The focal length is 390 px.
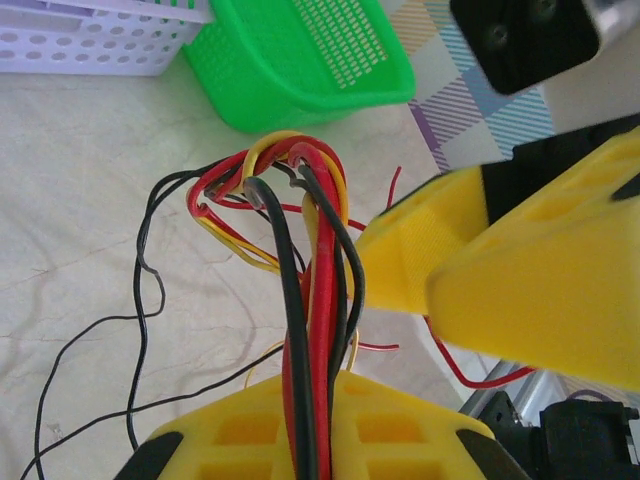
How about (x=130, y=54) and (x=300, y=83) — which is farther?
(x=300, y=83)

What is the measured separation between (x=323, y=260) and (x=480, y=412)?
485mm

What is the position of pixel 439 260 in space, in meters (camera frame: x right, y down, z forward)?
(0.040, 0.006, 0.126)

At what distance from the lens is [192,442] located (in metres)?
0.061

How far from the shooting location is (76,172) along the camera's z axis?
0.859 ft

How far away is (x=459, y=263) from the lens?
0.073m

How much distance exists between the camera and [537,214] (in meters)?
0.079

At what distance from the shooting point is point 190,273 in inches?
11.38

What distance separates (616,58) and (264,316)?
0.266 meters

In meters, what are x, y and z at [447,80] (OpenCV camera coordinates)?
(0.235, -0.284, 0.689)

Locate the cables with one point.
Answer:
[309, 299]

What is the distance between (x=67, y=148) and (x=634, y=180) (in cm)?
30.1

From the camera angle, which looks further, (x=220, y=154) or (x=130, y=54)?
(x=220, y=154)

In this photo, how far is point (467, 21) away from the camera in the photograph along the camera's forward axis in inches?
5.40

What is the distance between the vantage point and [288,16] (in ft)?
1.637

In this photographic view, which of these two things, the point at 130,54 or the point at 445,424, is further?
the point at 130,54

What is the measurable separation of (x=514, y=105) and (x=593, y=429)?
19.14 inches

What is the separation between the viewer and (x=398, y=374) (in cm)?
39.6
